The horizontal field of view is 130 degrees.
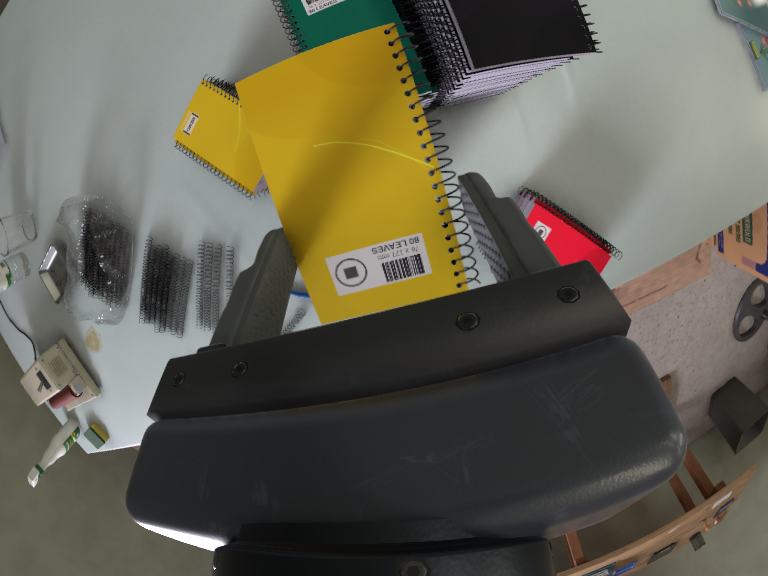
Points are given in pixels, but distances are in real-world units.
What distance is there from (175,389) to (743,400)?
2793mm

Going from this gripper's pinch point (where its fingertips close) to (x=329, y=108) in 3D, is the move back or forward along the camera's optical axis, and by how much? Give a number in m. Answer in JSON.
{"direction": "back", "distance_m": 0.023}

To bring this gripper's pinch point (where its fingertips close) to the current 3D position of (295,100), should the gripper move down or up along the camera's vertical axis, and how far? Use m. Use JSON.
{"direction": "up", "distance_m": 0.050}

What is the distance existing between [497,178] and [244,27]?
0.386 meters

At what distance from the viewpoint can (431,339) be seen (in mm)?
62

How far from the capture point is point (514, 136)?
14.48 inches

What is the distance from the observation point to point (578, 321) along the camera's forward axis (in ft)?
0.176

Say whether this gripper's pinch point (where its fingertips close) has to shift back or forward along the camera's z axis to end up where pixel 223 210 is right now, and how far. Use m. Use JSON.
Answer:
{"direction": "forward", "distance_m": 0.271}

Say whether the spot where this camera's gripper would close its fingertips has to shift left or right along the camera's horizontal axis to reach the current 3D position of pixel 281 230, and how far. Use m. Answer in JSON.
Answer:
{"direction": "left", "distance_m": 0.042}

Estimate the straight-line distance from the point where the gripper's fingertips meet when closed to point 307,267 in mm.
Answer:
39

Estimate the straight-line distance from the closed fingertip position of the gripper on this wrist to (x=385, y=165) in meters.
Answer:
0.026

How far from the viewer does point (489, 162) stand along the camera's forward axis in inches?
15.10

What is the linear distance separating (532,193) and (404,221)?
0.303 meters

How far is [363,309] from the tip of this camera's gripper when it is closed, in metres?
0.045

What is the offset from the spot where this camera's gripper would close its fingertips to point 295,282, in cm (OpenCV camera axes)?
(-11.8, 2.4, 30.9)

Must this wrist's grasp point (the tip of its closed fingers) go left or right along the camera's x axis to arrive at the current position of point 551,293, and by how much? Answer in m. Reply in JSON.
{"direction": "right", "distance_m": 0.038}

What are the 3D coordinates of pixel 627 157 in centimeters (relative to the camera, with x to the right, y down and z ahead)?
(33.8, -18.1, 36.1)

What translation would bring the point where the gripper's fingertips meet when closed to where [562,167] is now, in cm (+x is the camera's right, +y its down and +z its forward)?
(23.6, -12.4, 22.5)

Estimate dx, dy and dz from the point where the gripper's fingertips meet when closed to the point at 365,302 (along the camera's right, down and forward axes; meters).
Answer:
(-0.004, 0.039, 0.012)

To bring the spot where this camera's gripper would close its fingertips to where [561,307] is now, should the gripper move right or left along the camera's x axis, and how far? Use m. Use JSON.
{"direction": "right", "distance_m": 0.038}
